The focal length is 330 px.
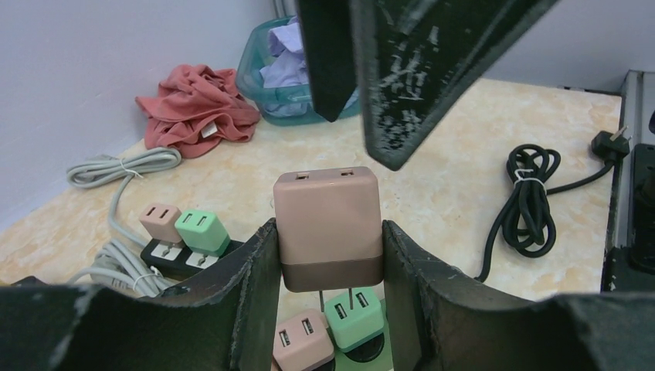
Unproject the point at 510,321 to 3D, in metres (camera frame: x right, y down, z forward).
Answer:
(0.024, 0.018, 0.044)

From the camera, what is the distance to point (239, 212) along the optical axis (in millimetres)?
442

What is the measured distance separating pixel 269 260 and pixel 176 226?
26.1 cm

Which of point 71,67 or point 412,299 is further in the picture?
point 71,67

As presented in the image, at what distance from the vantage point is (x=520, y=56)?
62.4 cm

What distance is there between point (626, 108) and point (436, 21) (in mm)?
583

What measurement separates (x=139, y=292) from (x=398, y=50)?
0.355 metres

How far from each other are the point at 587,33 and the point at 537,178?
0.358 meters

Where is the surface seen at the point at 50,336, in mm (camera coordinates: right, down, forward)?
(-26, 14, 31)

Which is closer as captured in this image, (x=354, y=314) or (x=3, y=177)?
(x=354, y=314)

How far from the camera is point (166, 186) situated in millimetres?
505

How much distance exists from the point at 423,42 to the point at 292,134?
1.595 feet

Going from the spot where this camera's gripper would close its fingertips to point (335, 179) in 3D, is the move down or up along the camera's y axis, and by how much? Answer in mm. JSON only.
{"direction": "up", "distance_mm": 21}

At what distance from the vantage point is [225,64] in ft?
2.486

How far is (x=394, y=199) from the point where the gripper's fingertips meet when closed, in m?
0.284

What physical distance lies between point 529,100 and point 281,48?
45.9cm

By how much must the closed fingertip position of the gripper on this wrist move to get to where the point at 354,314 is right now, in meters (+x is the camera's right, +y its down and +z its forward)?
(0.015, 0.074, 0.092)

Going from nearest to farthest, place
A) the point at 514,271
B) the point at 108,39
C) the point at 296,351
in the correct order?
the point at 296,351
the point at 514,271
the point at 108,39

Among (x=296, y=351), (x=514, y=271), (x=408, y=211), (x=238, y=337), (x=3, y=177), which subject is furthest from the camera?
(x=3, y=177)

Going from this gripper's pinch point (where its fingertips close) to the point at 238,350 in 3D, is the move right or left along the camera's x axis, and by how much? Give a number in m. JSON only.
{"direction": "left", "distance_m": 0.021}

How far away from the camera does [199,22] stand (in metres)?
0.670

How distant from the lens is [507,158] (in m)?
0.447

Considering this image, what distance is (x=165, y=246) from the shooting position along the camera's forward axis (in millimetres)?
374

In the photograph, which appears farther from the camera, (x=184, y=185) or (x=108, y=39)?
(x=108, y=39)

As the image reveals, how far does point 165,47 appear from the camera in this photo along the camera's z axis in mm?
630

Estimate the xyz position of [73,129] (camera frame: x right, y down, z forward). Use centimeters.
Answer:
(-42.7, -9.2, 54.3)

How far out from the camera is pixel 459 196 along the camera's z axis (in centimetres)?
41.0
